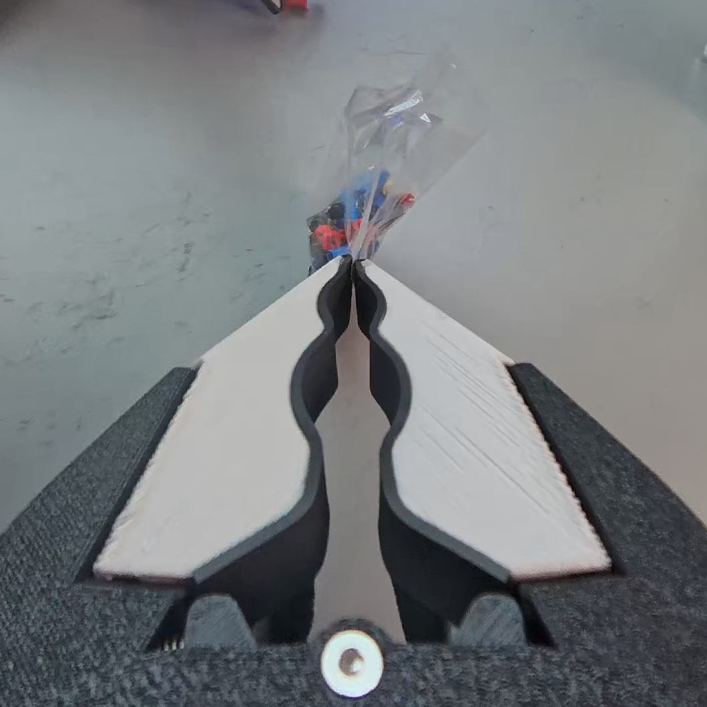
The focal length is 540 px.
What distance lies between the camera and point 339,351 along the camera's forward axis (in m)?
0.212

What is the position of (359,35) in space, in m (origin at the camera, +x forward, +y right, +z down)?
(0.311, 0.004, -0.194)

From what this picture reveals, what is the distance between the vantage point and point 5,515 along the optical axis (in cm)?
17.5

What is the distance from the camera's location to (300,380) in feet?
0.310

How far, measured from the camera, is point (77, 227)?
22.8 cm

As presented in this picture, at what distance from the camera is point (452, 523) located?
7.1cm

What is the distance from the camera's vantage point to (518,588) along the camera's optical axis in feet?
0.212

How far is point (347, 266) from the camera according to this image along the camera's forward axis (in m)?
0.134

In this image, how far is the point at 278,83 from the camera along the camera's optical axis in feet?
0.932

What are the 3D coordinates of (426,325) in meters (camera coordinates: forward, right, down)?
(0.107, 0.015, -0.006)

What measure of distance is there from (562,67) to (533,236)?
14.1 cm

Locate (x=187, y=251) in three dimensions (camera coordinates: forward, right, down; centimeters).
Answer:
(22.8, -7.1, -4.5)

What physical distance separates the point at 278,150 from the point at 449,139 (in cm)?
9.0

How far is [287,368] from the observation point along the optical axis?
0.314 ft

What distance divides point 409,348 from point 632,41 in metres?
0.350
